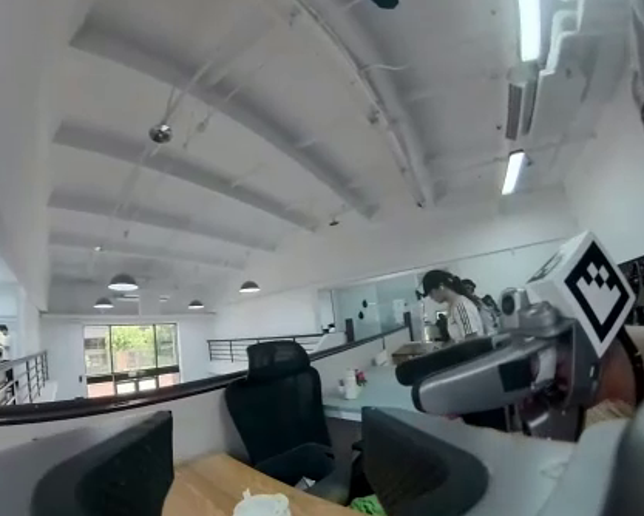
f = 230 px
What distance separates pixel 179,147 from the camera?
I'd say 2772 millimeters.
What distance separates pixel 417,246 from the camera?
I'd say 5100 millimeters.
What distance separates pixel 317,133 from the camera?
I'd say 3126 millimeters.
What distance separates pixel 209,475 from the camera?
I'd say 468 millimeters.
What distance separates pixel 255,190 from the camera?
I'd say 4242 millimeters.
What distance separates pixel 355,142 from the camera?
I'd say 3411 millimeters.
